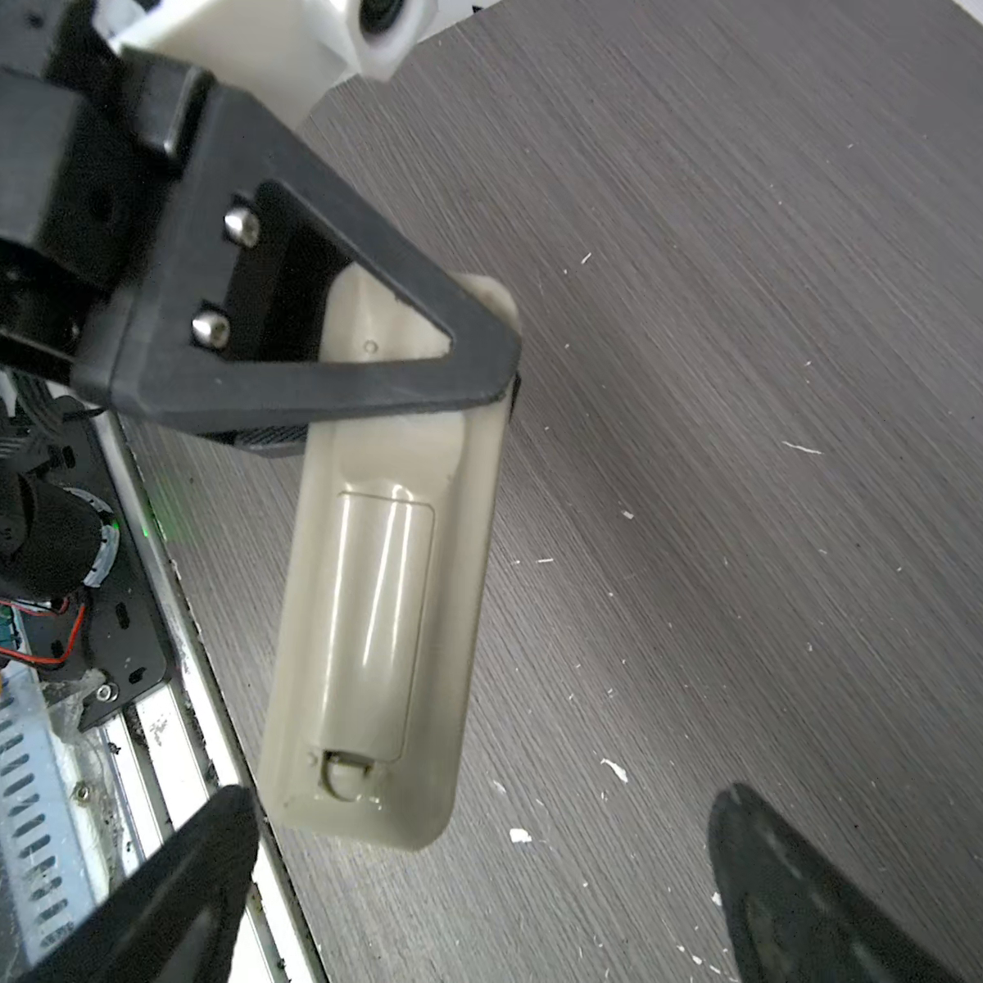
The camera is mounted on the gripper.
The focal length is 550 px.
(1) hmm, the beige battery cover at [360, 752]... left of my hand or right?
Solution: Left for the beige battery cover.
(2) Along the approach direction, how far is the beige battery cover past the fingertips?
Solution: 1.0 inches.
